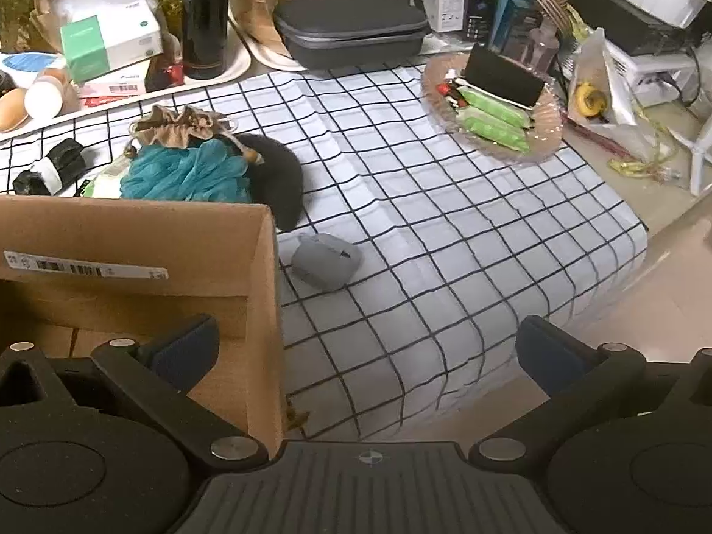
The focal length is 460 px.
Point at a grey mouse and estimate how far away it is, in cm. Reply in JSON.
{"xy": [327, 262], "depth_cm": 41.7}
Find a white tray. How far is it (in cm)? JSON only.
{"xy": [29, 125], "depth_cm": 46.3}
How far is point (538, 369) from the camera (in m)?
0.111
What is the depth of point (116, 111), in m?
0.523
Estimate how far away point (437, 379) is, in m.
0.383
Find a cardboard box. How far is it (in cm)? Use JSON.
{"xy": [120, 37], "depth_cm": 49.3}
